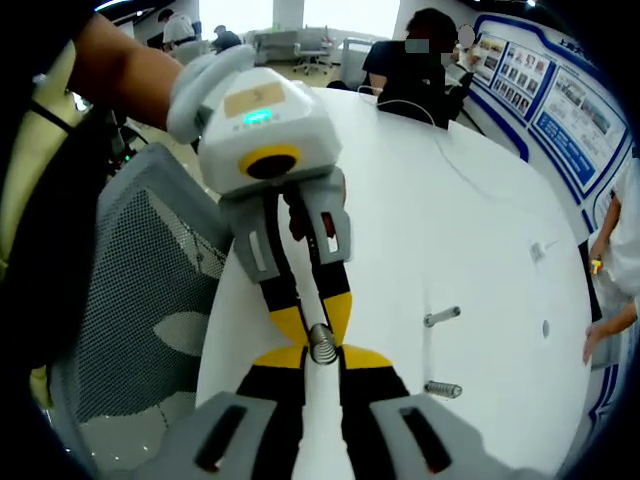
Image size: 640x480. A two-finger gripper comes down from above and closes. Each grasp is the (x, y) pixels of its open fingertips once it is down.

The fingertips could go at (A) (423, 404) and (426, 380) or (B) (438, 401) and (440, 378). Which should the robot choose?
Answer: B

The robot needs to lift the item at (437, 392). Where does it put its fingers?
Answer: [[431, 378], [452, 399]]

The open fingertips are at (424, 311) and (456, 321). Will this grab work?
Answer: Yes

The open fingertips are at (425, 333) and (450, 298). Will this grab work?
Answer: Yes

